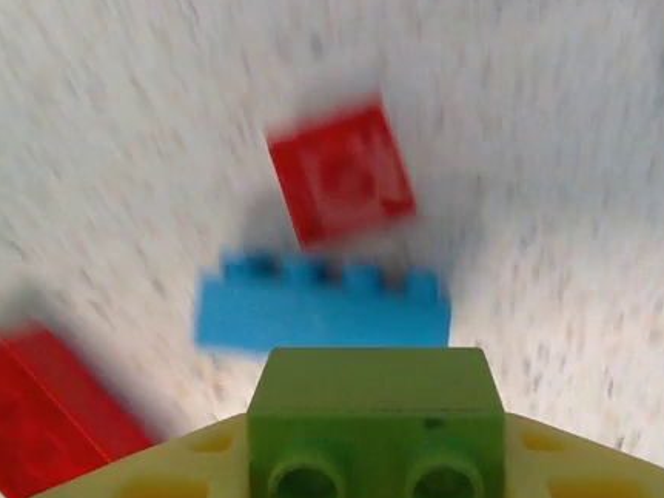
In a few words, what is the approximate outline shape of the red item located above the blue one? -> Roughly square.
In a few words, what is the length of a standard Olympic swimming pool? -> Fifty metres.
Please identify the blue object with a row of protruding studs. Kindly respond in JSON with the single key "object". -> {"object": "toy building brick"}
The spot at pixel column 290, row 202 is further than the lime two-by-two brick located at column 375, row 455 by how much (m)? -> The depth gap between the lime two-by-two brick located at column 375, row 455 and the farther spot at pixel column 290, row 202 is 0.088m.
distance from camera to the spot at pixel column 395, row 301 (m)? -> Seen from the camera, the spot at pixel column 395, row 301 lies at a depth of 0.145m.
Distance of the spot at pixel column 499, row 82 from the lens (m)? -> Looking through the camera, the spot at pixel column 499, row 82 is about 0.169m away.
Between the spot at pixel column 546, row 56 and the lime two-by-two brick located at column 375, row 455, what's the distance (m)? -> The estimated distance from the lime two-by-two brick located at column 375, row 455 to the spot at pixel column 546, row 56 is 0.136m.
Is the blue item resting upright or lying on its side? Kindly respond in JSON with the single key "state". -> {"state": "lying on its side"}
